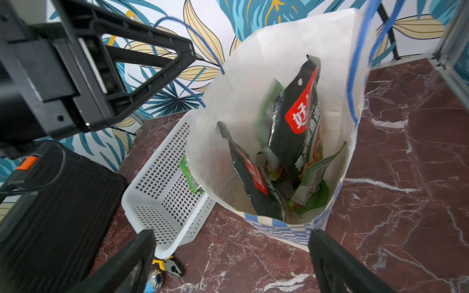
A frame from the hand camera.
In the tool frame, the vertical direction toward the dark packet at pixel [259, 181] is down.
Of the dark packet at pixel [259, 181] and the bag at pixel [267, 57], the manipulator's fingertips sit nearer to the dark packet.
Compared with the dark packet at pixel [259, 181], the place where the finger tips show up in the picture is lower.
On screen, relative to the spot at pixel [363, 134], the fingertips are lower.
